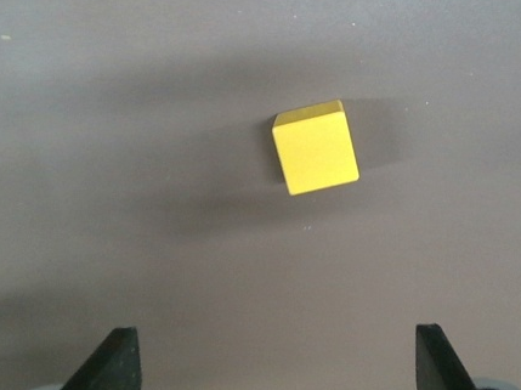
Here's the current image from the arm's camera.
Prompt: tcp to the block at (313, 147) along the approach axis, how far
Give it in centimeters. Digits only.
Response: 17.2

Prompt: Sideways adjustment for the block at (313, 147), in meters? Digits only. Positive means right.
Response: 0.016

